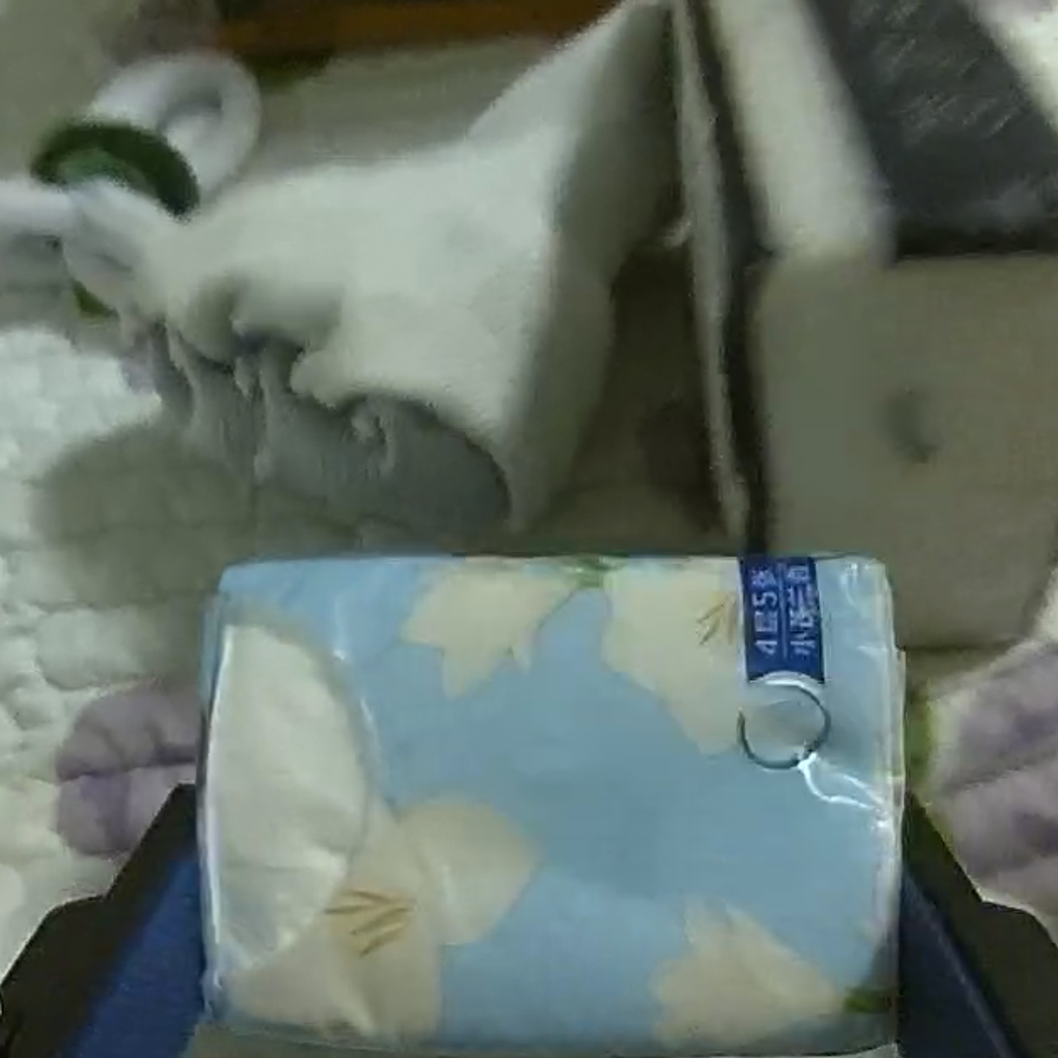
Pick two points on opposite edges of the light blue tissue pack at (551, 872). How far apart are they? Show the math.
True span ≈ 5.0 cm
Edge pixels: (551, 559), (551, 1052)
Span in the image = 1052 - 559 = 493 px
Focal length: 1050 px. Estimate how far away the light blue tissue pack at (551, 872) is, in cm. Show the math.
Depth = focal length × true span / span in the image = 1050 × 5.0 / 493 = 10.6 cm
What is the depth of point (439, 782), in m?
0.10
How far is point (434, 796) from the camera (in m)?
0.10
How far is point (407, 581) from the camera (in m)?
0.11
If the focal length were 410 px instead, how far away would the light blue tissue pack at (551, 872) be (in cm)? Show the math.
Depth = focal length × true span / span in the image = 410 × 5.0 / 493 = 4.2 cm
